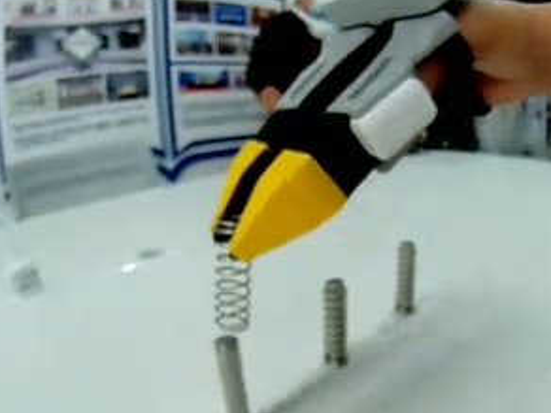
1. Along the camera's depth axis, how much farther is the point at (x=134, y=163) than the point at (x=531, y=283)?
0.767 metres behind.
2. Report the depth value at the point at (x=385, y=42).
Estimated at 0.176 metres.
3. Estimate the camera's range to the point at (x=521, y=183).
Estimated at 0.866 metres.
4. Depth check: which is nearer the camera, the point at (x=17, y=42) or the point at (x=519, y=166)?
It looks like the point at (x=519, y=166) is nearer.
5. Estimate depth: the point at (x=304, y=214).
Approximately 0.152 metres.
